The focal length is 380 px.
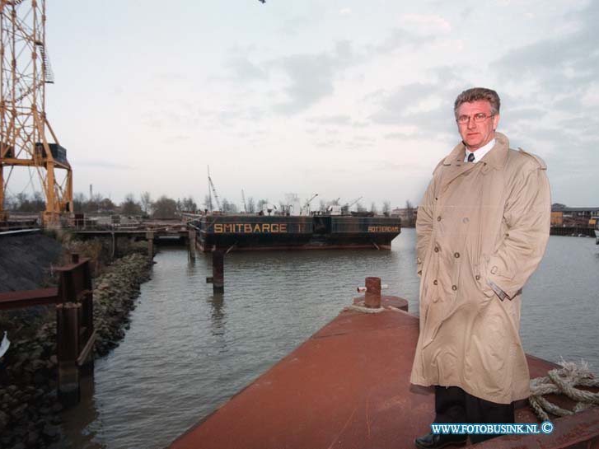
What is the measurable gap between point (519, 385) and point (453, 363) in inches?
11.1

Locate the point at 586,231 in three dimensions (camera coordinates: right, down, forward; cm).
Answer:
(5523, 146, 7242)

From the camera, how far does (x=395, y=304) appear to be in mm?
6009

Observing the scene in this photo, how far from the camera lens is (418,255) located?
208 cm

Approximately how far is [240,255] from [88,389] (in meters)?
20.3

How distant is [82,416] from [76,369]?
0.67 meters

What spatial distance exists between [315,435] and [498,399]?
1327mm

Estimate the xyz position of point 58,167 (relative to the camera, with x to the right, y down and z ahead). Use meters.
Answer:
(-16.74, -3.93, 26.05)

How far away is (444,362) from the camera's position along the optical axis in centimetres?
186

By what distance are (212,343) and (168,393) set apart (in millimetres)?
2343

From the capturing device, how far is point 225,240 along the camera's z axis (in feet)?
93.0

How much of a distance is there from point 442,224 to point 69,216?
89.5ft

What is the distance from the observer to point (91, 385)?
6.35 m

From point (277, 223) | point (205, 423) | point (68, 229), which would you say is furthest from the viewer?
point (277, 223)

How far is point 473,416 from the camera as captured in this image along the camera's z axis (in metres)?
1.79

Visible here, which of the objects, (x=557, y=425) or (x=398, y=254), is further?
(x=398, y=254)

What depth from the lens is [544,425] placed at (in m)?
1.40

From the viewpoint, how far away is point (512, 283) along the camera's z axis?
5.15 ft

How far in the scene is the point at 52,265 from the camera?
11.8 m

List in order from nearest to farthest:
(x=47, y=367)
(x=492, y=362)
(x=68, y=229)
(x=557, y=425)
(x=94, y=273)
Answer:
(x=557, y=425)
(x=492, y=362)
(x=47, y=367)
(x=94, y=273)
(x=68, y=229)

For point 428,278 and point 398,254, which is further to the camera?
point 398,254

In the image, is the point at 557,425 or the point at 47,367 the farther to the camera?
the point at 47,367

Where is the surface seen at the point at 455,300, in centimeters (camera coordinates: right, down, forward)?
(73, 35, 175)
